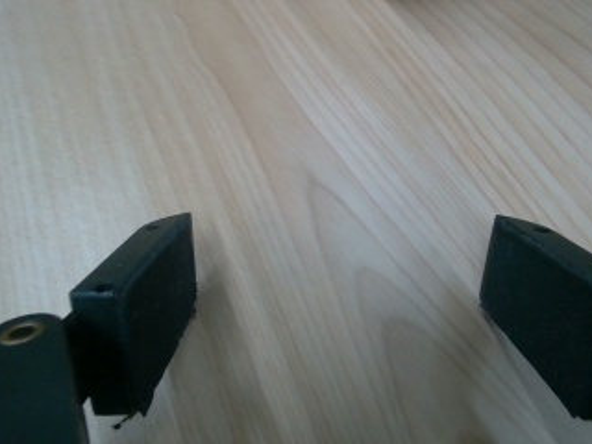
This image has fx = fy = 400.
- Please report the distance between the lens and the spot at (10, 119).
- 5.2 in.
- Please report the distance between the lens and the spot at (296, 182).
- 4.8 in.
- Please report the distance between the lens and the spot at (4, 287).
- 4.1 in.
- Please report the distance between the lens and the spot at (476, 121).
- 5.3 in.
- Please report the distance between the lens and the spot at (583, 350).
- 2.5 in.
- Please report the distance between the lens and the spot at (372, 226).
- 4.5 in.
